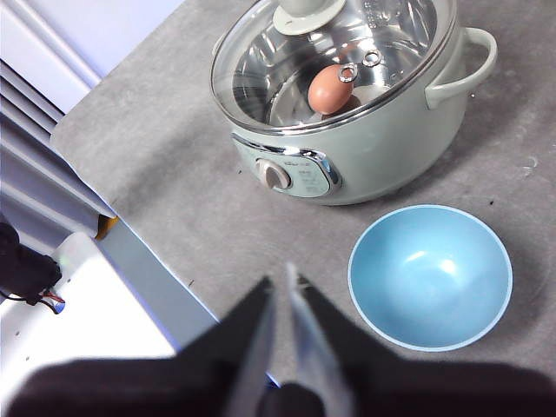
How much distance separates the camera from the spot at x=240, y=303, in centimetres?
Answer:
Roughly 10.5 centimetres.
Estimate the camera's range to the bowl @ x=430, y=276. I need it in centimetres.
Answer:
34.5 centimetres.
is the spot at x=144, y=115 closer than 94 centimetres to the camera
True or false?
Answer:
true
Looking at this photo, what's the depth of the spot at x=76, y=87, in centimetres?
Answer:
The camera is 133.5 centimetres from the spot at x=76, y=87.
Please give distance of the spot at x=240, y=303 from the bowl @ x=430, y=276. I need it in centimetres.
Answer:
Close to 28.0 centimetres.
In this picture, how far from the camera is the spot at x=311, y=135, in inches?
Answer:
12.8 inches, roughly.
